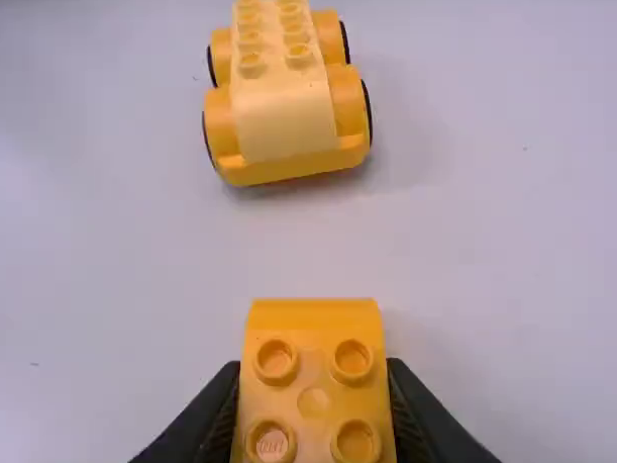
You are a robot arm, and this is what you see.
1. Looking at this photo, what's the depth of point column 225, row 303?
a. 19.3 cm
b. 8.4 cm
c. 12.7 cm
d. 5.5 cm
c
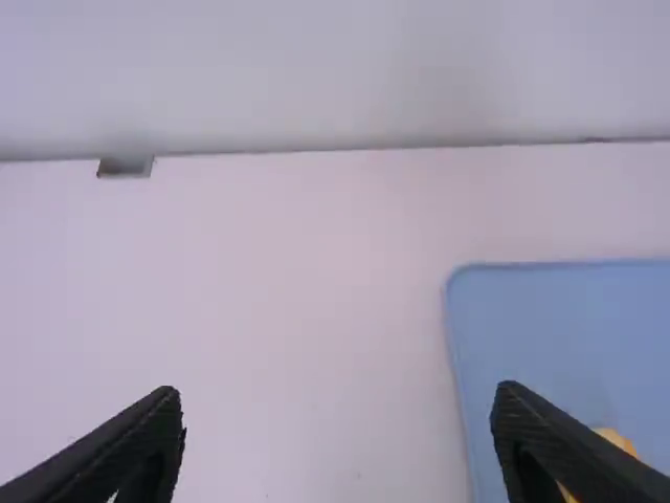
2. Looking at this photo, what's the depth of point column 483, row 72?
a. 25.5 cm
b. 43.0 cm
b
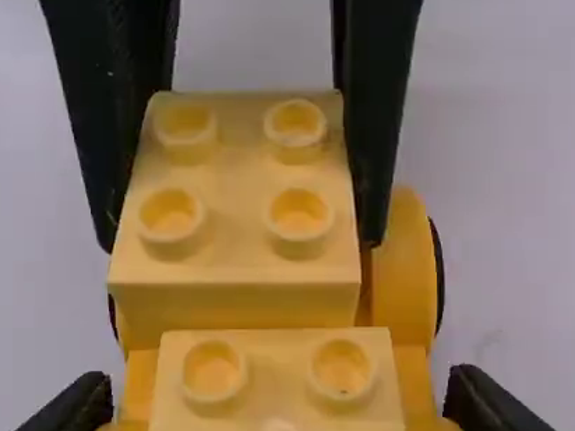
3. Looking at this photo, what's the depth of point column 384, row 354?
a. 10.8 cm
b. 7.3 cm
b
